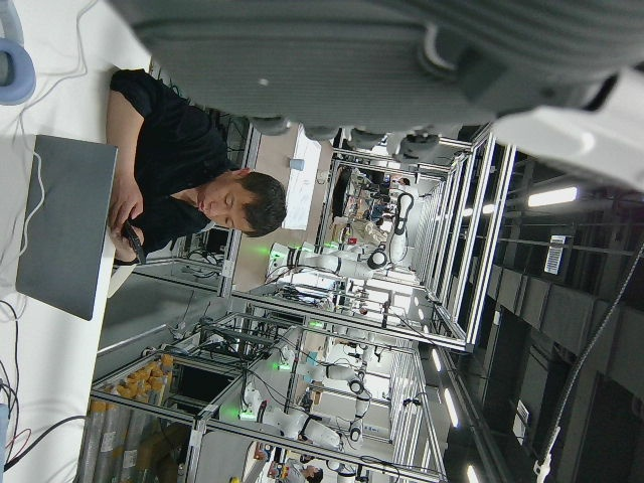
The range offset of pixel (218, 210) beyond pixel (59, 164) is 31.0cm.
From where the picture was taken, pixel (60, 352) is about 101.0cm away.
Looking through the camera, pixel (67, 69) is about 91.3cm away.
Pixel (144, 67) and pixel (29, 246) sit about 48.2cm from each other.
